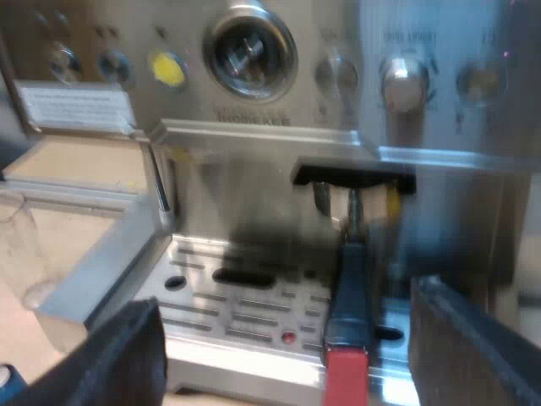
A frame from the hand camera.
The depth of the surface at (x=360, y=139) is 24.8 cm.
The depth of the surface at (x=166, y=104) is 26.3 cm.
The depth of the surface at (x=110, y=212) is 61.4 cm.
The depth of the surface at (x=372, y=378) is 34.8 cm.
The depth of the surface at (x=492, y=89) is 21.8 cm.
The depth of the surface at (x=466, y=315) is 9.2 cm.
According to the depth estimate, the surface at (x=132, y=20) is 24.1 cm from the camera.
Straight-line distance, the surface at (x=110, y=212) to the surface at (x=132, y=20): 40.5 cm.
